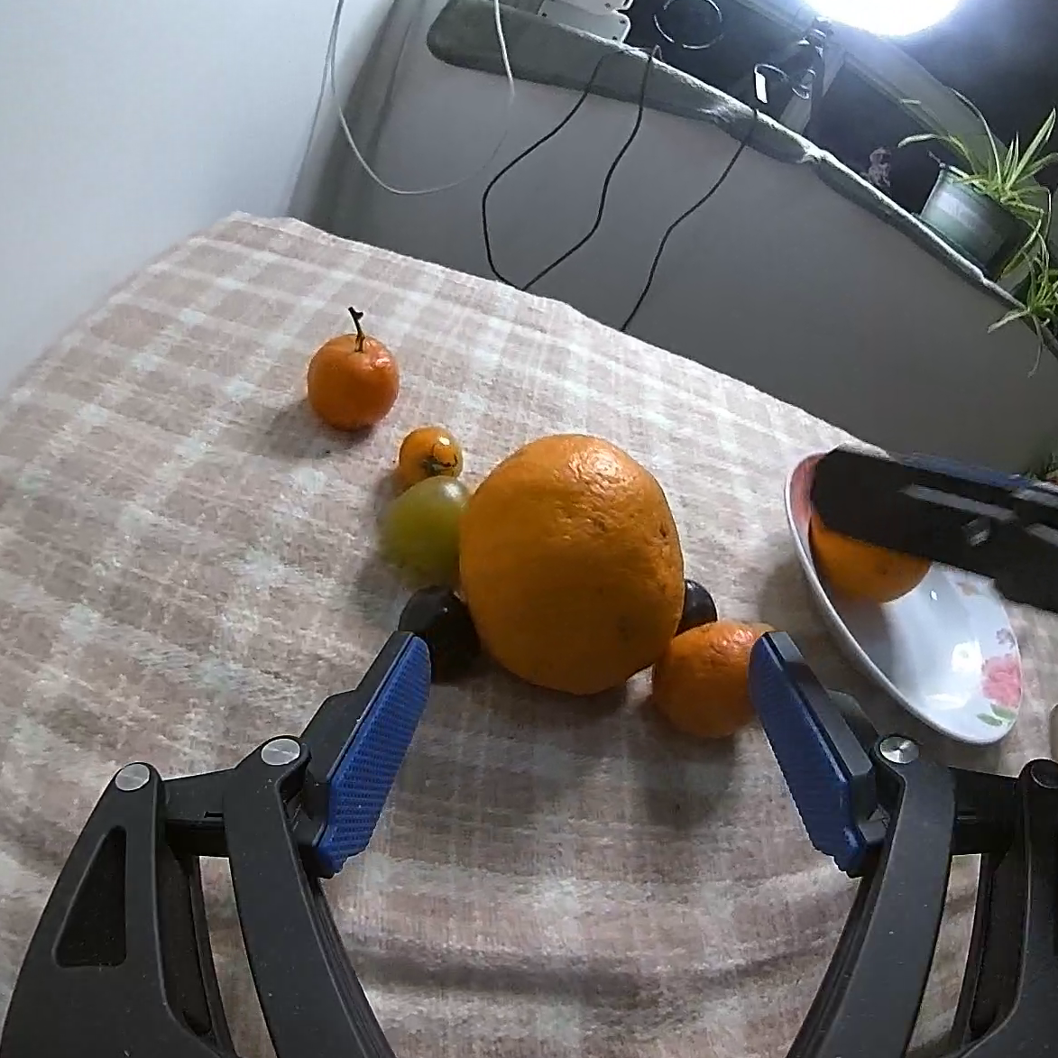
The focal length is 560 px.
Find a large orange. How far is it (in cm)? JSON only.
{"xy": [573, 584], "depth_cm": 13.2}
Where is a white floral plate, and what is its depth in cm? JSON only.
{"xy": [939, 645], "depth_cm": 25.2}
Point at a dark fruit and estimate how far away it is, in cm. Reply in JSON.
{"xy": [437, 617], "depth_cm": 14.2}
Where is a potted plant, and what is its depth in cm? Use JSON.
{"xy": [989, 206], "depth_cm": 53.9}
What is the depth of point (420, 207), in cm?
51.9
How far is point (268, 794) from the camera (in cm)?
6.1
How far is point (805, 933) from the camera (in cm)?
12.2
